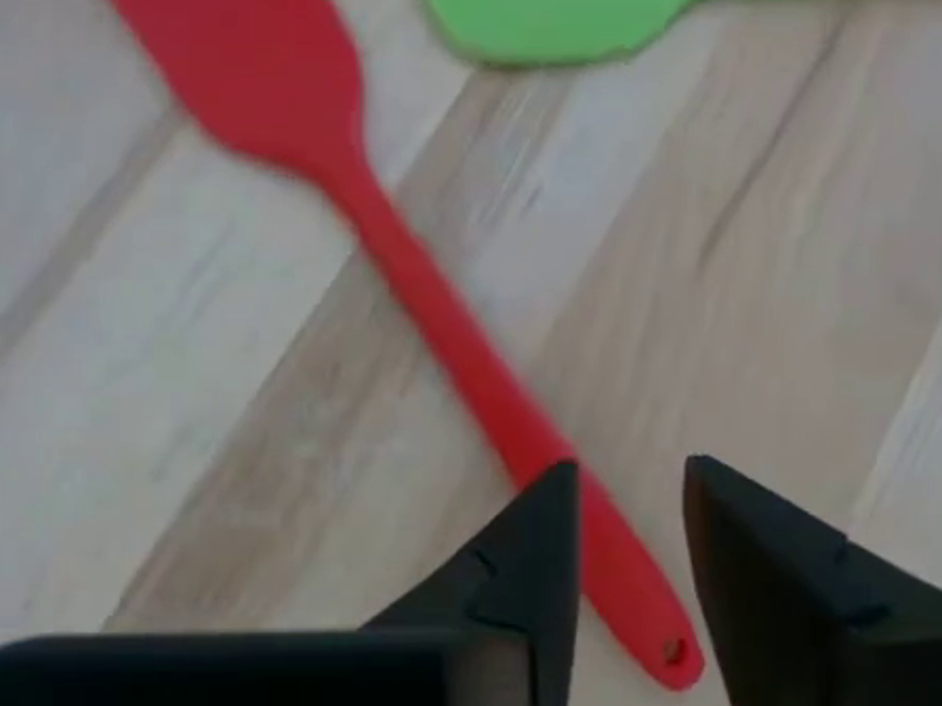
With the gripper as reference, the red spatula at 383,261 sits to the left.
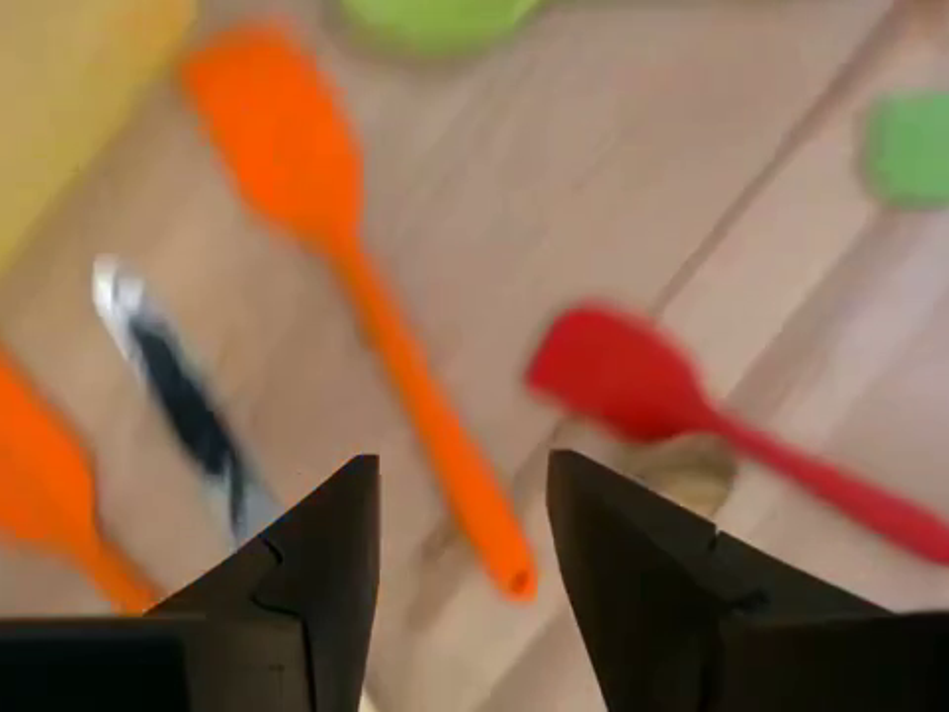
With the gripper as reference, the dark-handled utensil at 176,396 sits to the left.
